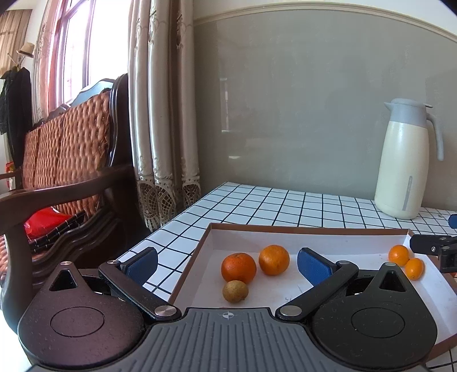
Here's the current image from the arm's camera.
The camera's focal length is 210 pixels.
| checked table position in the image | column 257, row 203 |
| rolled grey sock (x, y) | Rolled grey sock not visible |
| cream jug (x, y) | column 406, row 160 |
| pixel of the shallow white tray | column 314, row 230 |
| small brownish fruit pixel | column 235, row 291 |
